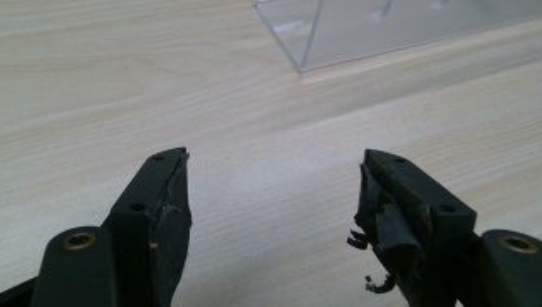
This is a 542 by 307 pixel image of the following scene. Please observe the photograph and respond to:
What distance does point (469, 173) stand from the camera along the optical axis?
17.8cm

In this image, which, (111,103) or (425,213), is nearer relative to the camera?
(425,213)

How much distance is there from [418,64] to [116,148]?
0.172 metres

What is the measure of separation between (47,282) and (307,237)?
0.108m

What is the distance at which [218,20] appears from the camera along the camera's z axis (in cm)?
21.6

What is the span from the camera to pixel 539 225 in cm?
16.7

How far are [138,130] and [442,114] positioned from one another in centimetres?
15.4

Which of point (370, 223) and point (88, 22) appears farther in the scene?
point (88, 22)

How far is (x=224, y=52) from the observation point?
201mm

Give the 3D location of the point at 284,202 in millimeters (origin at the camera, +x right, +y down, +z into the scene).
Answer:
(5, 21, 156)

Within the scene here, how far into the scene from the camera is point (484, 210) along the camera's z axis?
0.167 metres

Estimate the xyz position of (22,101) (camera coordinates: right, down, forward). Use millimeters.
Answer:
(-119, -25, 165)

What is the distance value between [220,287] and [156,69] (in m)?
0.116

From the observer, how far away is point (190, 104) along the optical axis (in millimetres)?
178

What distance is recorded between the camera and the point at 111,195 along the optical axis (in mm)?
146

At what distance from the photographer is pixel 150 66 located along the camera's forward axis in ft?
0.618

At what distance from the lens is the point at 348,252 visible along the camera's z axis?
147mm

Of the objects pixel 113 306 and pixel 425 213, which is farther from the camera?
pixel 425 213

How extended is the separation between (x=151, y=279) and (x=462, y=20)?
0.749 feet

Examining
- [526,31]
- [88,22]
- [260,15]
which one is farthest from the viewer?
[526,31]

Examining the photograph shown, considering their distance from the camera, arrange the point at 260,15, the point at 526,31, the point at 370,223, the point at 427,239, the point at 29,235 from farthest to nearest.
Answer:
1. the point at 526,31
2. the point at 260,15
3. the point at 29,235
4. the point at 370,223
5. the point at 427,239

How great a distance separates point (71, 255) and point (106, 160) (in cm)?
10.2

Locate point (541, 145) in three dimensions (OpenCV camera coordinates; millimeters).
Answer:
(137, -4, 194)
